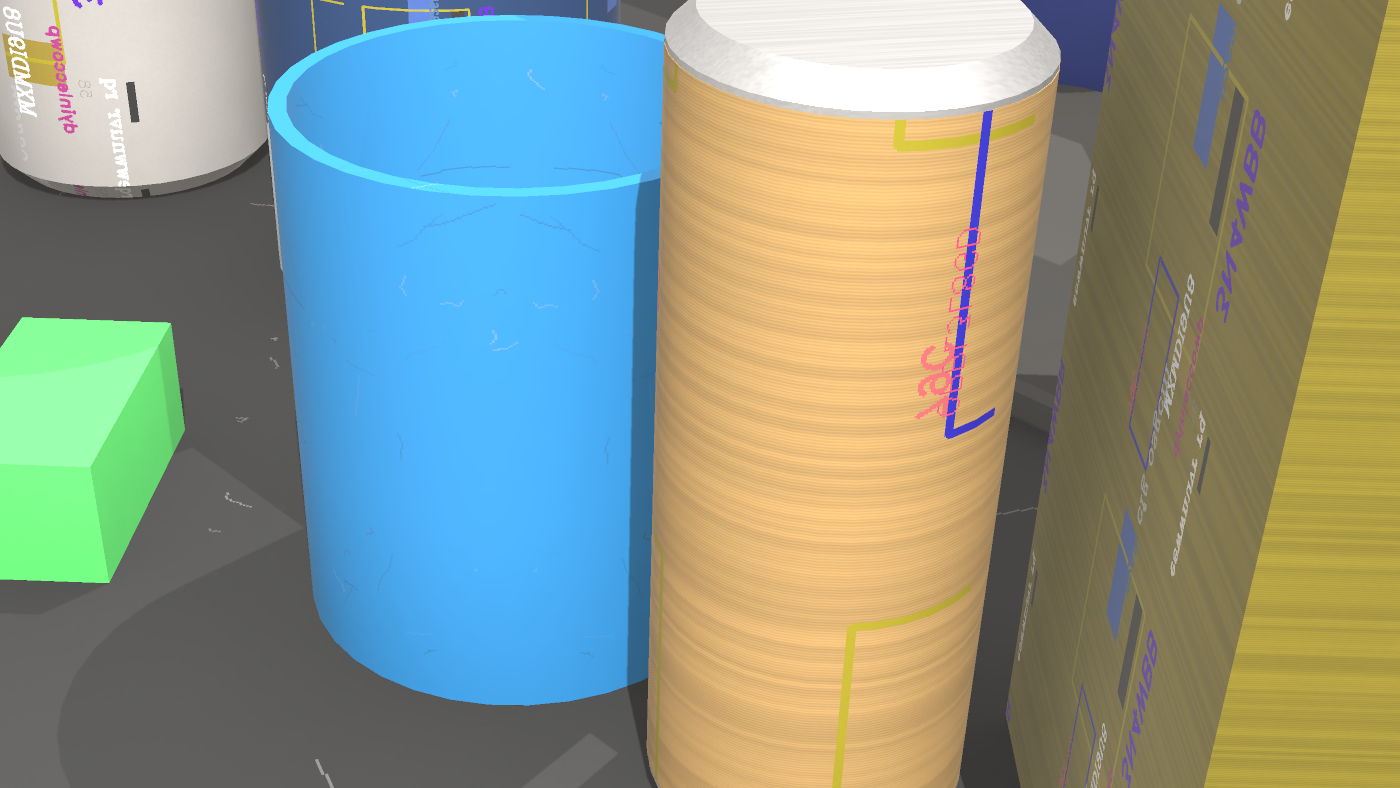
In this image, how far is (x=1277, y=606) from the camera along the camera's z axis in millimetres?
188

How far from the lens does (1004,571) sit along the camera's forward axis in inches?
14.19

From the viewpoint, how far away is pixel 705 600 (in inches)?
10.52

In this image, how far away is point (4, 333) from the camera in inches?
16.89

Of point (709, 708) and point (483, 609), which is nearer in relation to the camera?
point (709, 708)

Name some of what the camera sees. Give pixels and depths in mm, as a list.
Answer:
- block (82, 442): 341 mm

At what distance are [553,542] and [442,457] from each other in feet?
0.080

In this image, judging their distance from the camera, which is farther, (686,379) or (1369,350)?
(686,379)

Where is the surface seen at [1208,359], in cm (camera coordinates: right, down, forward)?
(5.8, -0.4, 20.5)

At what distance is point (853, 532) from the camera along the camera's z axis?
252 mm

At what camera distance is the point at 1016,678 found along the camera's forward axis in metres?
0.313

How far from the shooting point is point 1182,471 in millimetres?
214

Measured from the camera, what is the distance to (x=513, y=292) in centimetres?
27.9

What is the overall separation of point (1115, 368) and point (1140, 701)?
47 millimetres

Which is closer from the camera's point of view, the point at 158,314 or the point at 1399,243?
the point at 1399,243

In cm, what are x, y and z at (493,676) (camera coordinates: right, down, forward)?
(-3.6, 5.0, 31.7)

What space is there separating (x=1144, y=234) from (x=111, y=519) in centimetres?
20.9

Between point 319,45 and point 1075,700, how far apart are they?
235mm
